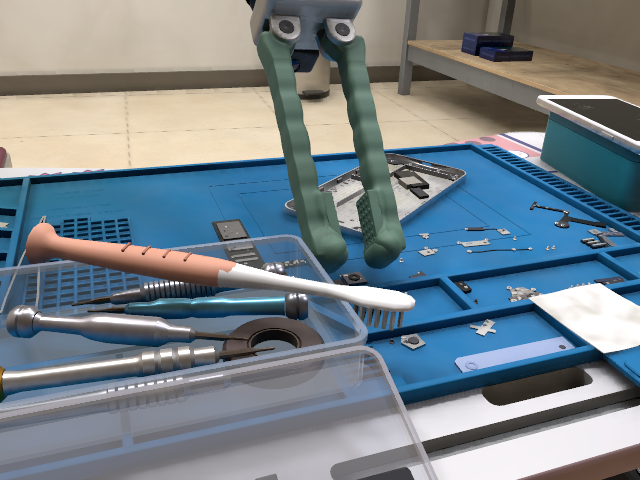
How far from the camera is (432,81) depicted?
3.096m

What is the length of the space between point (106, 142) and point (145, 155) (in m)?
0.196

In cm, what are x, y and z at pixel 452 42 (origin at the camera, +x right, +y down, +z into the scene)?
(59.1, -88.0, 266.3)

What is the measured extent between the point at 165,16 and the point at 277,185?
236.2cm

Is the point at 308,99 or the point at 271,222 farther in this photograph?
the point at 308,99

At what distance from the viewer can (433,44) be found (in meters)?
2.583

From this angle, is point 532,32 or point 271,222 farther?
point 532,32

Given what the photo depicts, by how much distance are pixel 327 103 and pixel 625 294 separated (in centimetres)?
233.0

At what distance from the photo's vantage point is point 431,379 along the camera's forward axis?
25.5 cm

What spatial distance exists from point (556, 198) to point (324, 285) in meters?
0.279

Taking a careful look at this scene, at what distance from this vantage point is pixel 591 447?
235mm

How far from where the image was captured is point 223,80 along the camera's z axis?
2.742 metres

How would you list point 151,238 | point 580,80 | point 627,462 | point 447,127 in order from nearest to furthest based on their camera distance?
point 627,462, point 151,238, point 580,80, point 447,127

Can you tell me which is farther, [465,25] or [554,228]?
[465,25]

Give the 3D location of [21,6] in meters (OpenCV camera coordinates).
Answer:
(-1.178, -0.921, 2.357)

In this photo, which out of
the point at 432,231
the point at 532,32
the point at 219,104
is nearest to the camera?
the point at 432,231

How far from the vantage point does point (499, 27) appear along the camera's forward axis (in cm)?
282.7

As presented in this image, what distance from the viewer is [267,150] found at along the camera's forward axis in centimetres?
196.9

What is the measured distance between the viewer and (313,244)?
30.5 centimetres

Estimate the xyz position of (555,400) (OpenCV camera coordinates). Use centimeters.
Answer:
(10.2, 7.0, 25.9)

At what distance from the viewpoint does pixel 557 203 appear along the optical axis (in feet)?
1.492

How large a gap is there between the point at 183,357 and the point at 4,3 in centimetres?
259.1

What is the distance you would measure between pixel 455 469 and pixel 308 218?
0.468ft
